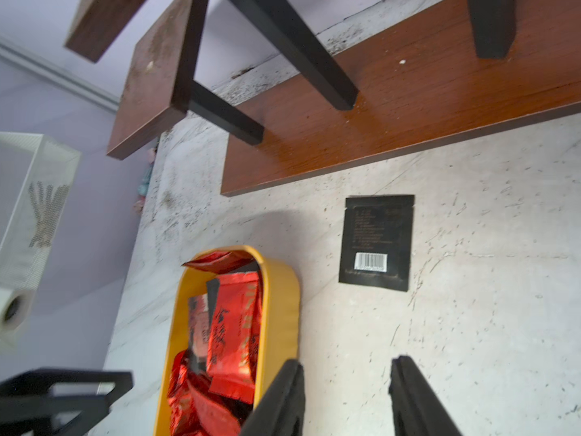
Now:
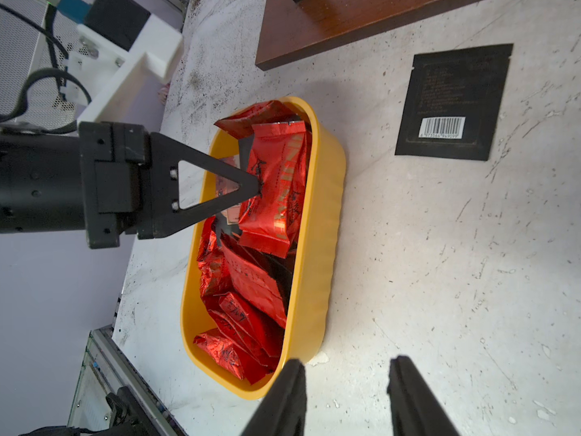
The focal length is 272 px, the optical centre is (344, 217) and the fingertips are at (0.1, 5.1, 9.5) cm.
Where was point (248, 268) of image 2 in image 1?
[213, 408]
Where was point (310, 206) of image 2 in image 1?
[266, 339]
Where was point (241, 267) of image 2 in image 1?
[207, 407]
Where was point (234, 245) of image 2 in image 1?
[202, 387]
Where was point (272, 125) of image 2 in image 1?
[232, 275]
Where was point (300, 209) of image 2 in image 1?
[258, 345]
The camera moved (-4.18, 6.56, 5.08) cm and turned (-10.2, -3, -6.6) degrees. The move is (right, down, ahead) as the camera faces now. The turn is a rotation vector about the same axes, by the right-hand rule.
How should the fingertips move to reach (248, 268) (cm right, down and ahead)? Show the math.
Match in image 1: (213, 408)
Lens distortion: small, but non-square pixels can throw off triangulation
Depth ≈ 23.4 cm
Right of the camera ≈ -8.3 cm
Down from the camera ≈ 4.1 cm
Offset = (right, down, depth) - fingertips = (-8.3, 4.1, 23.4) - (0.1, 5.1, 9.5) = (-8.4, -1.0, 13.9) cm
Would the fingertips close on that exact spot? no
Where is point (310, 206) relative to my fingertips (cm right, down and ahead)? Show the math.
Match in image 1: (266, 339)
Lens distortion: small, but non-square pixels can throw off triangulation
Depth ≈ 21.4 cm
Right of the camera = (x - centre x) * depth / focal length = (310 - 344) * 21.4 / 272 = -2.7 cm
Down from the camera = (y - centre y) * depth / focal length = (206 - 217) * 21.4 / 272 = -0.9 cm
Offset = (right, down, depth) - fingertips = (-2.7, -0.9, 21.4) - (0.1, 5.1, 9.5) = (-2.8, -6.0, 11.9) cm
Would the fingertips close on that exact spot? no
